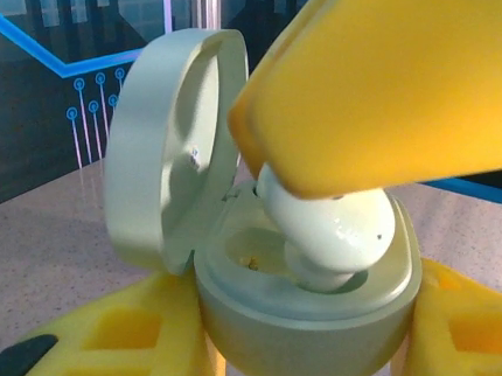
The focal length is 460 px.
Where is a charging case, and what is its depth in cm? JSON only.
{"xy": [178, 213], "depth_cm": 8.6}
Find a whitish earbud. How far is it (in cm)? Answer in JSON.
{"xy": [339, 236], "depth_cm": 6.3}
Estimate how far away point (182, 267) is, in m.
0.075
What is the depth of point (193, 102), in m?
0.092
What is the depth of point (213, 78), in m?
0.100
